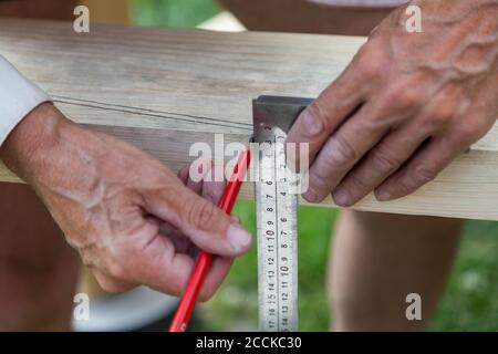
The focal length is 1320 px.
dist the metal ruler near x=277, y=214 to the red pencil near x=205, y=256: 0.07 m
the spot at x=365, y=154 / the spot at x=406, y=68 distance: 0.08 m
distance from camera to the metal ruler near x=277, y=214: 1.04 m
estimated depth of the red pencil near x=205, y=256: 1.01 m
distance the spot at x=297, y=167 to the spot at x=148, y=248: 0.13 m
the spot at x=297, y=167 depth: 1.02 m
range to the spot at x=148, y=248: 0.99 m
